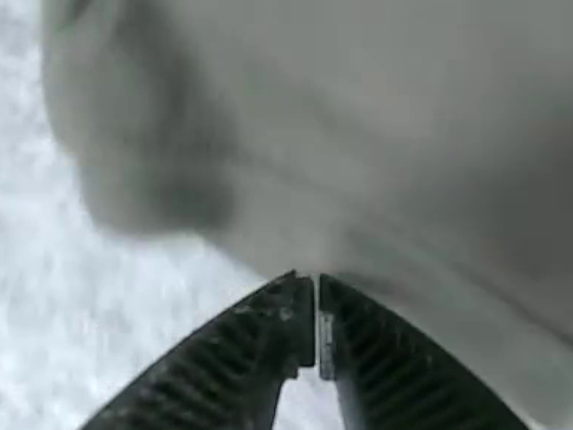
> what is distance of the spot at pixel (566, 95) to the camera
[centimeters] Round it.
11 centimetres
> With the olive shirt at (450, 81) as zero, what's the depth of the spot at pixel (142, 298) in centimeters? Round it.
3 centimetres
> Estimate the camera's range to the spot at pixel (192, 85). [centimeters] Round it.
12 centimetres
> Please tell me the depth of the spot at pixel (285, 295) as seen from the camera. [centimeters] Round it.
13 centimetres
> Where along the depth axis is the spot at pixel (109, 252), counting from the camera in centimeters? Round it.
14 centimetres
